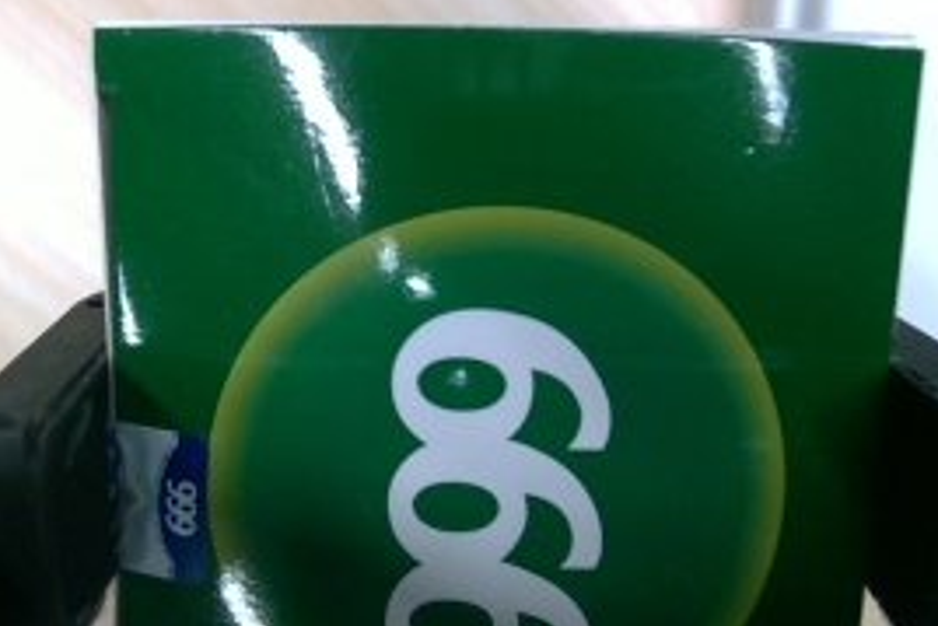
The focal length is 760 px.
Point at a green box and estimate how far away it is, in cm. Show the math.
Location: (505, 253)
Endpoints: (113, 354), (887, 354)
Size in pixels = 887 - 113 = 774 px
True size ~ 6.8 cm
Distance = focal length * true size / size in pixels = 760 * 6.8 / 774 = 6.7 cm
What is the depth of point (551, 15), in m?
0.19
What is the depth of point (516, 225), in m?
0.06
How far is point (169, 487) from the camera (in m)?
0.07
